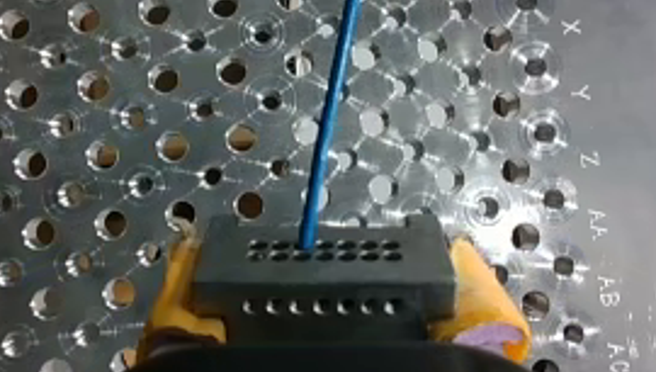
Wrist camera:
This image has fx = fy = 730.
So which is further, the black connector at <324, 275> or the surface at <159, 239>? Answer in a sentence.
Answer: Checking the black connector at <324, 275> against the surface at <159, 239>, the farther from the camera turns out to be the surface at <159, 239>.
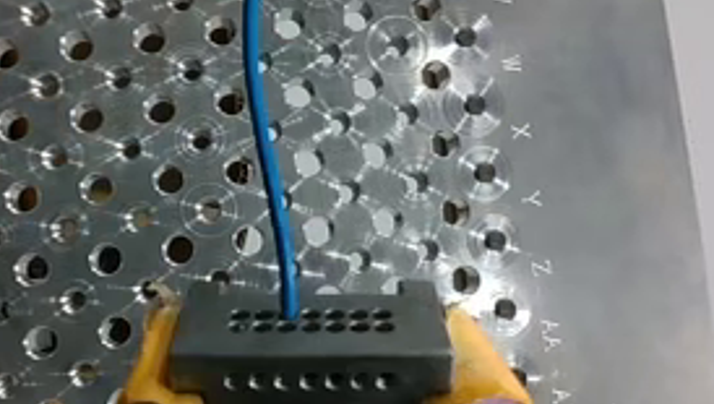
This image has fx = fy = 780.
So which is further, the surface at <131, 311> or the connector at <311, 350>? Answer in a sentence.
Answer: Checking the surface at <131, 311> against the connector at <311, 350>, the farther from the camera turns out to be the surface at <131, 311>.
